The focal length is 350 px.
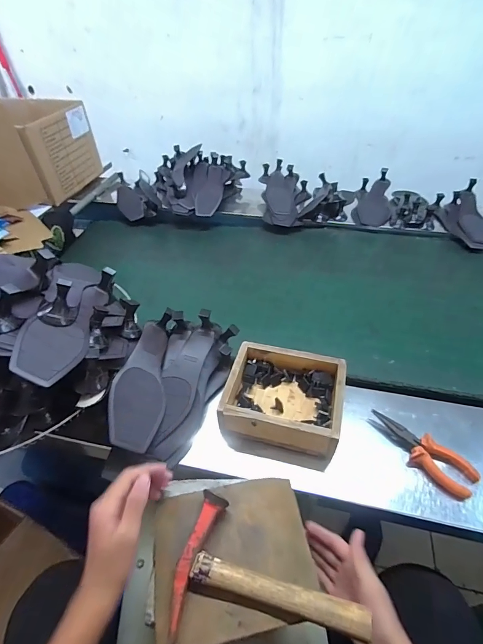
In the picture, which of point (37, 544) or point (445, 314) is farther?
point (445, 314)

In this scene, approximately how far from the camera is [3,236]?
34.69 inches

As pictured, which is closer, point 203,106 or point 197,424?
point 197,424

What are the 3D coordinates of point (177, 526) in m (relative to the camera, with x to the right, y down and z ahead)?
(-0.078, 0.253, 0.427)

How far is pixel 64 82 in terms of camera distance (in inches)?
69.97

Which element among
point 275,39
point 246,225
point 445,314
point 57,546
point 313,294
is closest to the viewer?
point 57,546

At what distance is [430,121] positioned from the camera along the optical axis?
1568mm

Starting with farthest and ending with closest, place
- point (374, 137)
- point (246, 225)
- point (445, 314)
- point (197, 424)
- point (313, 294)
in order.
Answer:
point (374, 137), point (246, 225), point (313, 294), point (445, 314), point (197, 424)

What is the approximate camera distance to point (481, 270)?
885 mm

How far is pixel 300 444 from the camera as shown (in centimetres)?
50.8

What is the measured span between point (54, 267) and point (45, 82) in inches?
69.75

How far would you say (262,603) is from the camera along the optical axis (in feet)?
1.197

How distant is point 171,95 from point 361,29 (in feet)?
2.968

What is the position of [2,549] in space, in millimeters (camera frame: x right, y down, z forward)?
(-390, 372, 565)

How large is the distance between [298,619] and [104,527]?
22.5 cm

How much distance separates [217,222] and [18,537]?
2.865 feet

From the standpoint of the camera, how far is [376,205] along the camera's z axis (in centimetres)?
106.1

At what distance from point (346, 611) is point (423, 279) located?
0.704m

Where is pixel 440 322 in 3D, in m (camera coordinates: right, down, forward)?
(0.413, 0.001, 0.718)

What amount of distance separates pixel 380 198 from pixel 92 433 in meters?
1.036

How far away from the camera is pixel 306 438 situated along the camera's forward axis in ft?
1.644

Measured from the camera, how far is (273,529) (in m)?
0.427
